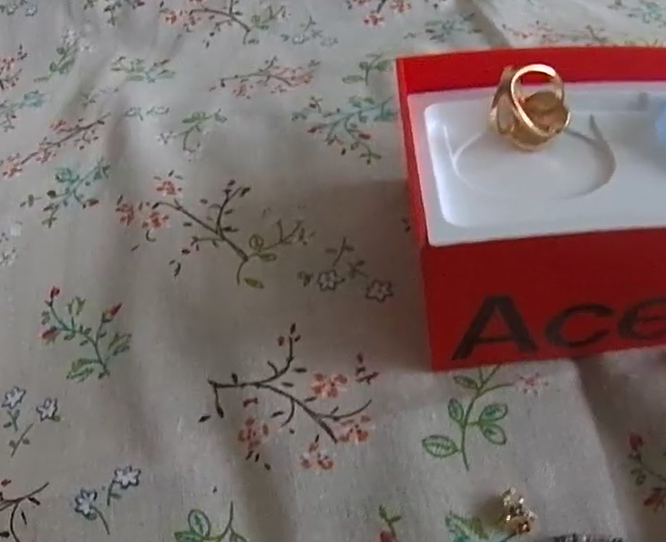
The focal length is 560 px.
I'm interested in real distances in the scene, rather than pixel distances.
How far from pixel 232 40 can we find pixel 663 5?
0.27 meters

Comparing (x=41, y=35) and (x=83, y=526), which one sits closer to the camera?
(x=83, y=526)

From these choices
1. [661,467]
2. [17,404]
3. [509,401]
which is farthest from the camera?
[17,404]

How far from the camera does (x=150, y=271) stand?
247 millimetres

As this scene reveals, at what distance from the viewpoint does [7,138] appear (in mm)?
343

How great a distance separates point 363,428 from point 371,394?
13mm

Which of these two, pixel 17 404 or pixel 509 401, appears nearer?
pixel 509 401

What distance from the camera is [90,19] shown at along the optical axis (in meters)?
0.41

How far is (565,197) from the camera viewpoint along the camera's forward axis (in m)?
0.19

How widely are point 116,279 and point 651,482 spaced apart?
0.654 ft

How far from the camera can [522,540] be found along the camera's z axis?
0.17m

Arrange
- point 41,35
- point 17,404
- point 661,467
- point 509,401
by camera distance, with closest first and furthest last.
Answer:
point 661,467 → point 509,401 → point 17,404 → point 41,35

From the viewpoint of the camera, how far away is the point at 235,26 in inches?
15.46

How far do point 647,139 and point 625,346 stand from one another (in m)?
0.07

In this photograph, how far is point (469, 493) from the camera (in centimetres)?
17.9

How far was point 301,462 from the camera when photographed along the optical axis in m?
0.19

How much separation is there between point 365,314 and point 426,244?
64 mm

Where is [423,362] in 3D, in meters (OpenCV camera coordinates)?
(0.029, 0.029, 0.211)

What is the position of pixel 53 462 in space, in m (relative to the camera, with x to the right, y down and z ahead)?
(-0.094, 0.058, 0.202)

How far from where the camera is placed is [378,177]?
0.27m

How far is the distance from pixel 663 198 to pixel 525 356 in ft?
0.21

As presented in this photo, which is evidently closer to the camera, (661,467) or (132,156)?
(661,467)

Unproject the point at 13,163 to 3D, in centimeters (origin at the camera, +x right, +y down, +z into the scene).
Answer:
(-16.6, -6.1, 31.9)
